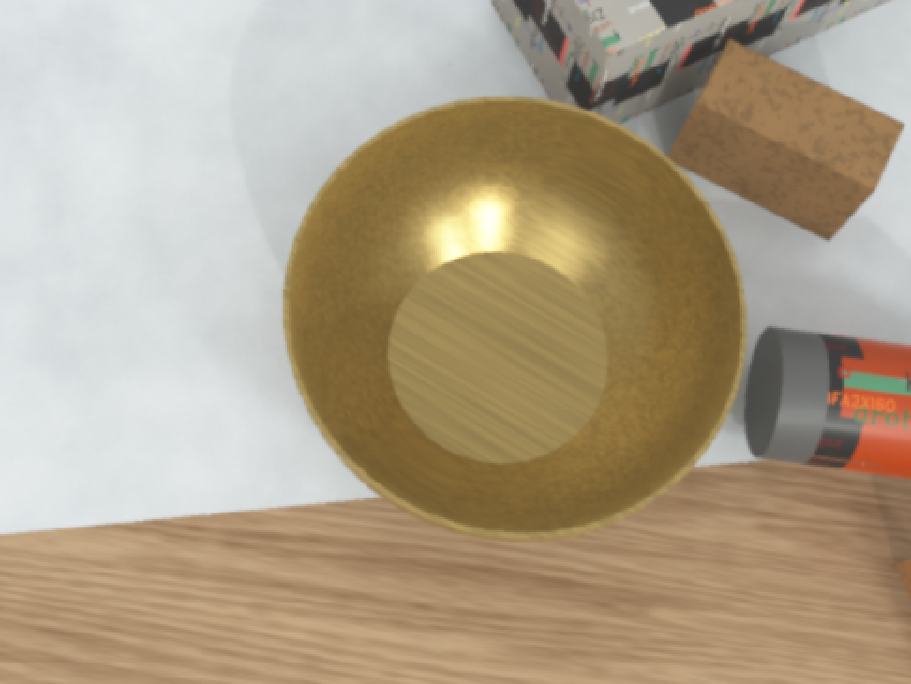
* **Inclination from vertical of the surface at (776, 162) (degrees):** 0
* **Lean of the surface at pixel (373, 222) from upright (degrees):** 36
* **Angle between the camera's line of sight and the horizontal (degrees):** 72
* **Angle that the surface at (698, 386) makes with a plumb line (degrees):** 26
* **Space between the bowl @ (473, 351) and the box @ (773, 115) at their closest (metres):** 0.031
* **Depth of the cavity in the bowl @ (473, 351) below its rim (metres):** 0.055
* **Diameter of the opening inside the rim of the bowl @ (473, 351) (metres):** 0.141
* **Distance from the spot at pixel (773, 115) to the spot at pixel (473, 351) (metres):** 0.132
